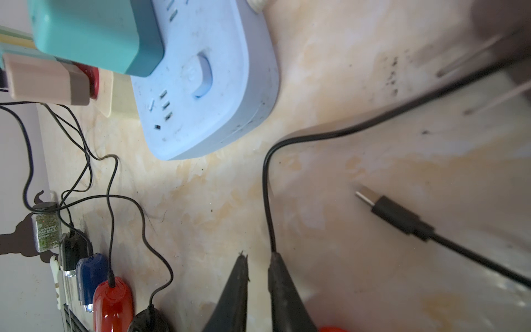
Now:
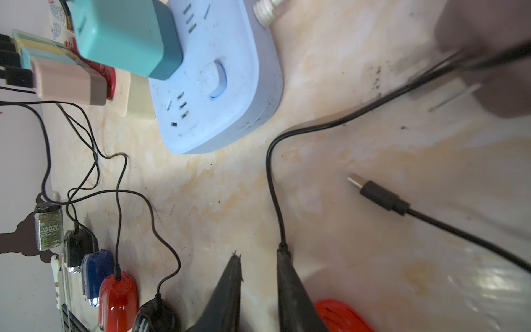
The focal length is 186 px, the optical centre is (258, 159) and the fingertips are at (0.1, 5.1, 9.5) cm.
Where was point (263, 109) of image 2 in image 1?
[256, 109]
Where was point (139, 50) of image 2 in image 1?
[108, 42]
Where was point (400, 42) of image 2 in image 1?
[423, 25]
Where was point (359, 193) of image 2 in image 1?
[371, 211]
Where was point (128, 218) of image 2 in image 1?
[121, 222]
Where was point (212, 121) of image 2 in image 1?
[198, 124]
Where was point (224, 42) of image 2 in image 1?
[209, 31]
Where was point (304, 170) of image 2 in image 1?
[304, 178]
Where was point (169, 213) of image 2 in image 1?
[161, 219]
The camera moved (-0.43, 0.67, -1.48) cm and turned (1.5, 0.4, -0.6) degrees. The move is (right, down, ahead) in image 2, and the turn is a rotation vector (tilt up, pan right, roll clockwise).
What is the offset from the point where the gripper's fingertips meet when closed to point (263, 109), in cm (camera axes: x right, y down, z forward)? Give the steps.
Match in image 1: (256, 109)
Lens distortion: small
Without the rotation = (256, 109) rotated by (-1.5, -0.4, 0.6) degrees = (255, 114)
Disparity in x = 255 - 263 = -8 px, too small to triangulate
Depth by eye ≈ 10.7 cm
Right of the camera ≈ 0.3 cm
Down from the camera ≈ -2.7 cm
Offset = (right, down, depth) - fingertips = (0.3, -2.7, 10.7) - (0.1, 5.1, 9.5) = (0.2, -7.8, 1.2) cm
Would closing now pinch that exact spot? no
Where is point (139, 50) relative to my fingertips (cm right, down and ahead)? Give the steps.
Match in image 1: (108, 42)
Lens distortion: small
Without the rotation = (108, 42) rotated by (-1.5, -0.4, 0.6) degrees = (109, 47)
Disparity in x = 109 - 139 = -30 px
Pixels from centre = 109 - 258 = -149 px
Depth = (focal length × move right - pixels from centre × move ahead) / disparity = (186 × (-0.43) - (-149) × (-1.48)) / (-30) = (-79.98 - 220.52) / (-30) = -300.5 / (-30) = 10.0 cm
Right of the camera ≈ -6.4 cm
Down from the camera ≈ -5.5 cm
Offset = (right, down, depth) - fingertips = (-6.4, -5.5, 10.0) - (0.1, 5.1, 9.5) = (-6.5, -10.6, 0.5) cm
Would closing now pinch that exact spot? no
